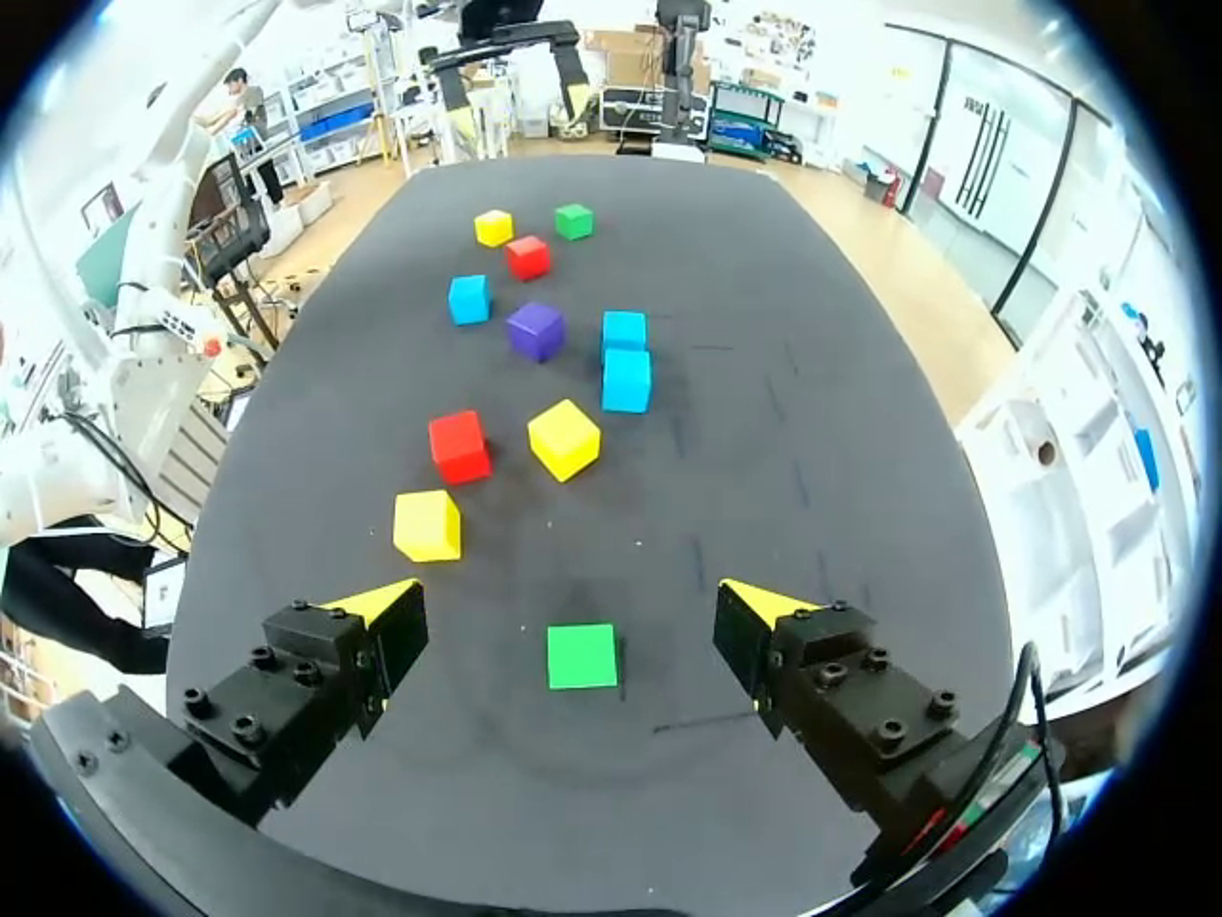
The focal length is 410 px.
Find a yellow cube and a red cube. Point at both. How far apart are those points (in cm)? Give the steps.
Yellow cube: at (566, 440), depth: about 22.7 cm
Red cube: at (455, 438), depth: about 22.7 cm
Gap across the image: about 6.5 cm
Depth gap = 22.7 - 22.7 = 0.0 cm
Distance = sqrt(gap across the image^2 + depth gap^2) = sqrt(6.5^2 + 0.0^2) = 6.5 cm
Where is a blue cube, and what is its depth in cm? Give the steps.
Pixel: (625, 367)
Opposite edges: (626, 350), (626, 411)
Apparent size = 411 - 350 = 61 px
Real size: about 4.1 cm
Distance from the camera = focal length * real size / apparent size = 410 * 4.1 / 61 = 27.6 cm
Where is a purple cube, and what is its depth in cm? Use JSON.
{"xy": [537, 325], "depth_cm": 28.1}
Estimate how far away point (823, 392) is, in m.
0.29
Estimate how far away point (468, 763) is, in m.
0.15
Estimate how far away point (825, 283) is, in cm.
38.2
